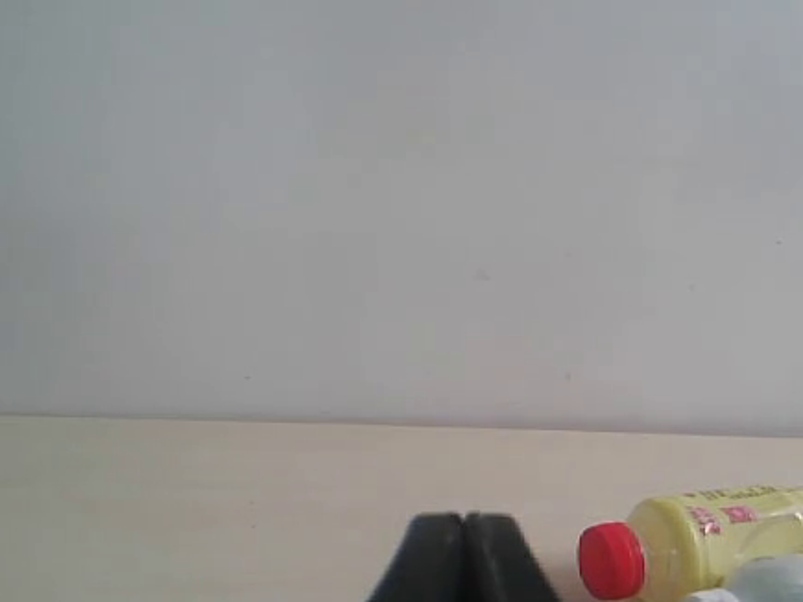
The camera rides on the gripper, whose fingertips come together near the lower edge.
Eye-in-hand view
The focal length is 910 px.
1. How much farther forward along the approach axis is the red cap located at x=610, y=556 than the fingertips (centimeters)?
31.8 cm along the approach axis.
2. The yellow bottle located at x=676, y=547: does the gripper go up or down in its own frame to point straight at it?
The gripper should go down.
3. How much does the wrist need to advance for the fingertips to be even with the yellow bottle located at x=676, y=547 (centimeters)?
31.8 cm or so.
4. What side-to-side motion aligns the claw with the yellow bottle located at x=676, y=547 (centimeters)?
11.4 cm right or so.
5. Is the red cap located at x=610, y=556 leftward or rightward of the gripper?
My answer: right.
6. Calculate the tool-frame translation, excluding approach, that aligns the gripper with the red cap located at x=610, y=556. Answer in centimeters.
The gripper should go 7.8 cm right and 21.0 cm down.
